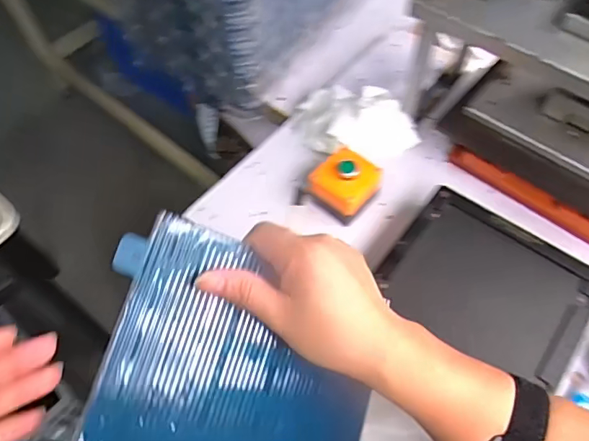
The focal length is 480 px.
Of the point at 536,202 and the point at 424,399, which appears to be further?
the point at 536,202

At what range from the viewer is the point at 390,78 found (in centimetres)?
81.2

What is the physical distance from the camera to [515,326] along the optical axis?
55.8 cm

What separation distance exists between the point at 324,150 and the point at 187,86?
0.970ft

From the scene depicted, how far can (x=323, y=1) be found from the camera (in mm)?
874

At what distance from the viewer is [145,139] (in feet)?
4.996

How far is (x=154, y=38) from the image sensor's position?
2.709ft

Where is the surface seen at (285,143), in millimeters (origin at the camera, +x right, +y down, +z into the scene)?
(-13, -120, 757)

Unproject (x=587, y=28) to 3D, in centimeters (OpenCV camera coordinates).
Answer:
(33.1, -21.7, 54.6)

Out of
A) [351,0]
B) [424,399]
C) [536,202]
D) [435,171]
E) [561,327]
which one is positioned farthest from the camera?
[351,0]

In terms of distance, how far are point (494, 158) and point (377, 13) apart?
0.454 metres

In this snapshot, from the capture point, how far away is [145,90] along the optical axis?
1.634 m

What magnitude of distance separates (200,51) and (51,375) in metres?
0.606

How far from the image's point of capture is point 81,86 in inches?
62.25

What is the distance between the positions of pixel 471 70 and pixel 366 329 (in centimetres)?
68.6

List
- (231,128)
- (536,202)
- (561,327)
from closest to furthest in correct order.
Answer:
(561,327)
(536,202)
(231,128)

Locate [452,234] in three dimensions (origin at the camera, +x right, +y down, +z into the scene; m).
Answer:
(0.200, 0.018, 0.609)

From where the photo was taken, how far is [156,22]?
0.795 meters

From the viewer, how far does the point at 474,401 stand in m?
0.282

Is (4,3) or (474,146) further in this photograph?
(4,3)

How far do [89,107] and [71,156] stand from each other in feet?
0.573

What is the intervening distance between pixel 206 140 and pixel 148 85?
21.36 inches

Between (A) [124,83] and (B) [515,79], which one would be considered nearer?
(B) [515,79]
